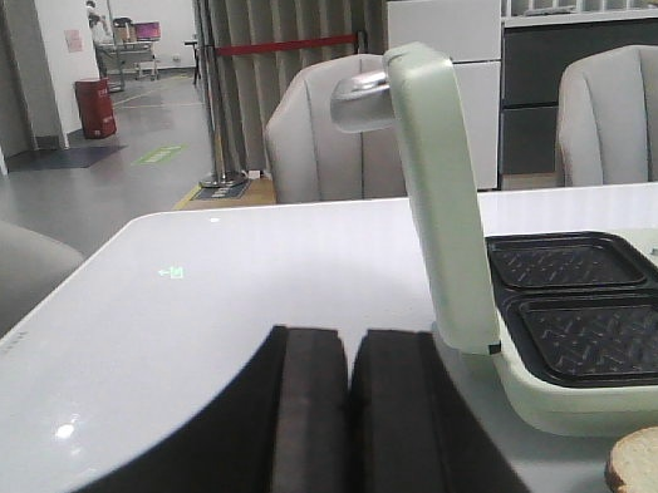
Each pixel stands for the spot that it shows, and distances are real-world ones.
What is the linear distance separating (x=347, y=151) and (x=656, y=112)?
29.03 inches

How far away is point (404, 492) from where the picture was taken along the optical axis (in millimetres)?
76

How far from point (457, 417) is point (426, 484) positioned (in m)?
0.016

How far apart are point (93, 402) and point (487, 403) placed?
0.971ft

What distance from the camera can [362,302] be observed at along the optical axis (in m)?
0.606

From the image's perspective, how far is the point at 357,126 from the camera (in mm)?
366

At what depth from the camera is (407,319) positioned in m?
0.567

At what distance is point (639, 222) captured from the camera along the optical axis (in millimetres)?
755

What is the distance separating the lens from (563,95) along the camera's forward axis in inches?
51.27

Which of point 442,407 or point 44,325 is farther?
point 44,325

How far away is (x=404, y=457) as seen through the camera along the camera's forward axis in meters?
0.082

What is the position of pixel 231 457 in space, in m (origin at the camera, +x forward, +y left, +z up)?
(0.079, 0.012, -0.027)

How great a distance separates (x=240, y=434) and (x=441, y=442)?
0.027m

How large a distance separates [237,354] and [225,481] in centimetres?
46.7

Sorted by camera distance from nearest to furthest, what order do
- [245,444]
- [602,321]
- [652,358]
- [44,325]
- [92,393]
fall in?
[245,444] → [652,358] → [602,321] → [92,393] → [44,325]

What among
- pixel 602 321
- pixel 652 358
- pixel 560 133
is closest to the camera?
pixel 652 358

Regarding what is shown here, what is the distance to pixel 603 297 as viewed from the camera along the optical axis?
452mm

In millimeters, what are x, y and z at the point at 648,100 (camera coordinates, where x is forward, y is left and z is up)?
(1333, -703, 321)

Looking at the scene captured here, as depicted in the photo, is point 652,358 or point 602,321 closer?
point 652,358

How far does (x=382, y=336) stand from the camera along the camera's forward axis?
0.365 ft

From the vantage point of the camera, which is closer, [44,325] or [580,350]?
[580,350]

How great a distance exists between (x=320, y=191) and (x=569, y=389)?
52.57 inches

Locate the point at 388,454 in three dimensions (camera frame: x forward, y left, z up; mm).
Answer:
(82, -8, -28)
